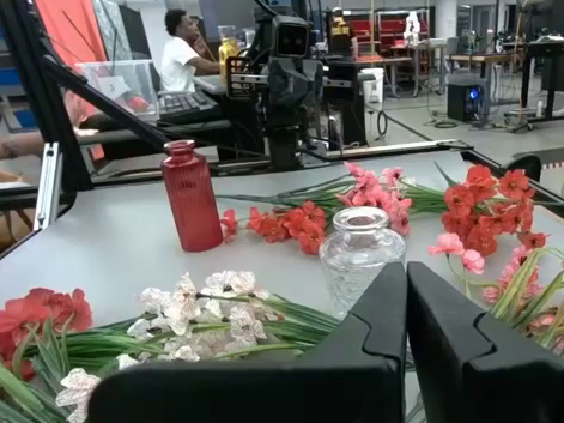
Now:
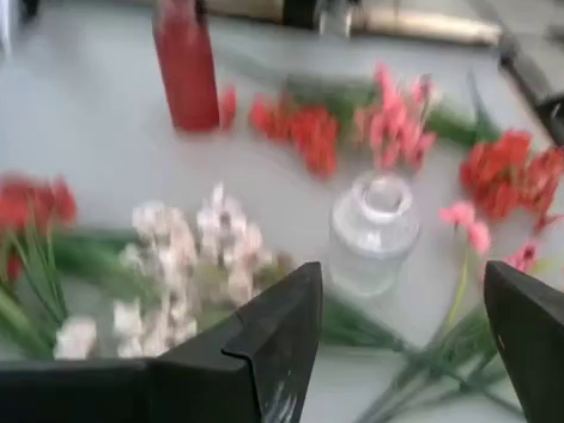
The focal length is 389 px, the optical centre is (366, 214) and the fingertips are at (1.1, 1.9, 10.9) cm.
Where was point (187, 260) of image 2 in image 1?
[191, 318]
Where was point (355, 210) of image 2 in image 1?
[338, 238]
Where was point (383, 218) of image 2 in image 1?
[364, 229]
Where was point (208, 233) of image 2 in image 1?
[212, 300]
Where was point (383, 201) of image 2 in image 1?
[361, 221]
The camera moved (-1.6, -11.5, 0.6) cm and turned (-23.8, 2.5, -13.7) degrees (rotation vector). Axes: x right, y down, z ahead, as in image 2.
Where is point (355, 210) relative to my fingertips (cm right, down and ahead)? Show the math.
Same point in image 1: (338, 238)
Lens distortion: small
Corrected for the turn = (338, 238) rotated by (23.8, -2.5, 13.7) degrees = (333, 61)
Parallax in y = 61 - 210 = -149 px
Pixels from centre = 61 - 214 = -153 px
Depth = (focal length * move down - pixels from centre * move ahead) / parallax = (389 * (-11.5) - (-153) * 0.6) / (-149) = (-4473.5 - (-91.8)) / (-149) = -4381.7 / (-149) = 29.4 cm
Right of the camera = (x - centre x) * depth / focal length = (355 - 366) * 29.4 / 389 = -0.8 cm
Down from the camera = (y - centre y) * depth / focal length = (210 - 214) * 29.4 / 389 = -0.3 cm
Offset = (right, down, depth) - fingertips = (-0.8, -0.3, 29.4) - (1.1, 1.9, 10.9) = (-1.9, -2.2, 18.5) cm
Would the fingertips close on that exact spot? no
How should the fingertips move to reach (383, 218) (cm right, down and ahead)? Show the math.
Same point in image 1: (364, 229)
Lens distortion: small
Corrected for the turn = (364, 229) rotated by (23.8, -2.5, 13.7) degrees = (363, 58)
Parallax in y = 58 - 218 = -160 px
Pixels from centre = 58 - 214 = -156 px
Depth = (focal length * move down - pixels from centre * move ahead) / parallax = (389 * (-11.5) - (-156) * 0.6) / (-160) = (-4473.5 - (-93.6)) / (-160) = -4379.9 / (-160) = 27.4 cm
Right of the camera = (x - centre x) * depth / focal length = (383 - 366) * 27.4 / 389 = 1.2 cm
Down from the camera = (y - centre y) * depth / focal length = (218 - 214) * 27.4 / 389 = 0.3 cm
Offset = (right, down, depth) - fingertips = (1.2, 0.3, 27.4) - (1.1, 1.9, 10.9) = (0.1, -1.6, 16.5) cm
Would the fingertips close on that exact spot? no
